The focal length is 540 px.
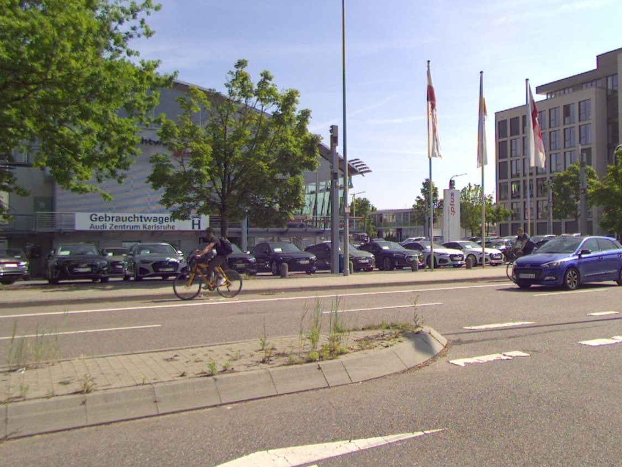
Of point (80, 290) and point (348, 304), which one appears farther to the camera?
point (80, 290)

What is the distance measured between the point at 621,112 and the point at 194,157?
2980 inches

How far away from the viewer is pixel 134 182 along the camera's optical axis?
35.2 metres

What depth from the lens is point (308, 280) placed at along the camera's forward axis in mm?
16645

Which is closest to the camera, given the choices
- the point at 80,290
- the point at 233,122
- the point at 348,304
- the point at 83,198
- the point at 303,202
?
the point at 348,304

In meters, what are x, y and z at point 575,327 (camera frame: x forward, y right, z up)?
(7.60, 3.80, -1.29)

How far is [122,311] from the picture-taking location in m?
10.4

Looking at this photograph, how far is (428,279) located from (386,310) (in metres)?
8.71

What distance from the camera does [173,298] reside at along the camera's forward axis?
13054 mm

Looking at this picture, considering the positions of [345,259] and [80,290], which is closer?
[80,290]

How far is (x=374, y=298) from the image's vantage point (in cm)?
1187

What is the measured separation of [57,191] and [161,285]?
70.5 ft

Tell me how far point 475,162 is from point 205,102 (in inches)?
505

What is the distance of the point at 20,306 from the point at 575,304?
1142 centimetres

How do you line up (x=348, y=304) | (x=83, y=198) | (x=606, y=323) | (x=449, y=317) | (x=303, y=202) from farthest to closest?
(x=83, y=198) → (x=303, y=202) → (x=348, y=304) → (x=449, y=317) → (x=606, y=323)

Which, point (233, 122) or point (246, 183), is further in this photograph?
point (233, 122)

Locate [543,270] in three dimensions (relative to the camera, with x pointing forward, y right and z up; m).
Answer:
(15.08, 6.64, -1.02)

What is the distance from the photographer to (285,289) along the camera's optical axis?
15.1m

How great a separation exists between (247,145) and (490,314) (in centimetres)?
1137

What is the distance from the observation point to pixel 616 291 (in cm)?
1237

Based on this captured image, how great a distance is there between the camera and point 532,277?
1531 centimetres

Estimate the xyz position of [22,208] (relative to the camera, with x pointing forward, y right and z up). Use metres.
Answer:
(36.71, -18.96, 1.62)

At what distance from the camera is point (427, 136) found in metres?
22.9
